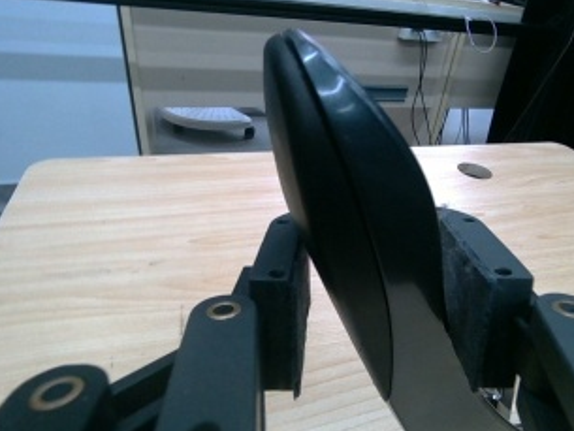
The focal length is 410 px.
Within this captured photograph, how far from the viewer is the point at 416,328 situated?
0.264ft

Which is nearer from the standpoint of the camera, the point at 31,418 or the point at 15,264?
the point at 31,418

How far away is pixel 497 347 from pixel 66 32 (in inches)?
55.85

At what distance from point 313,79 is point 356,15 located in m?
1.198

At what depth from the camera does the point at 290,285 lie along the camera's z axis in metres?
0.075

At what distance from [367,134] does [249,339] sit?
0.129ft

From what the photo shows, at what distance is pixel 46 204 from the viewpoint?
423mm

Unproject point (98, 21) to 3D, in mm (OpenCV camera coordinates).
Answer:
(-527, -547, 1214)

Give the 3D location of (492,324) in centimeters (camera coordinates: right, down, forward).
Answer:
(3.7, 2.0, 7.1)

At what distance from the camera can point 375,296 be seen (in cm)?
7.8

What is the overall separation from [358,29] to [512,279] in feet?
5.064

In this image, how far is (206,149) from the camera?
1906mm

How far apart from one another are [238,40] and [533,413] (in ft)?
4.860

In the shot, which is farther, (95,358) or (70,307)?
(70,307)

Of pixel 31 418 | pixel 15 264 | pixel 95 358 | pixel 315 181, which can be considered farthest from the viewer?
pixel 15 264

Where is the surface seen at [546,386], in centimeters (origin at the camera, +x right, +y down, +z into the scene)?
(4.2, 2.8, 6.1)

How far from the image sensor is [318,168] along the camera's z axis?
7.3 centimetres

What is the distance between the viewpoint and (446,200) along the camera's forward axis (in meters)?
0.478

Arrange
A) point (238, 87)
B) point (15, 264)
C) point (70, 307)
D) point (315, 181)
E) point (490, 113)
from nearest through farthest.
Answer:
point (315, 181) < point (70, 307) < point (15, 264) < point (238, 87) < point (490, 113)

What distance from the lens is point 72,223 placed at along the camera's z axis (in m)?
0.399

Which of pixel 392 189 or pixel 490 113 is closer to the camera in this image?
pixel 392 189

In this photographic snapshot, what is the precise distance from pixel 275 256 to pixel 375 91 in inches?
63.70

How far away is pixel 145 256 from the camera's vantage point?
14.40 inches
